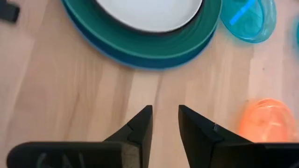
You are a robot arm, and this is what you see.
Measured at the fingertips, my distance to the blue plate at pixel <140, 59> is 123 mm.
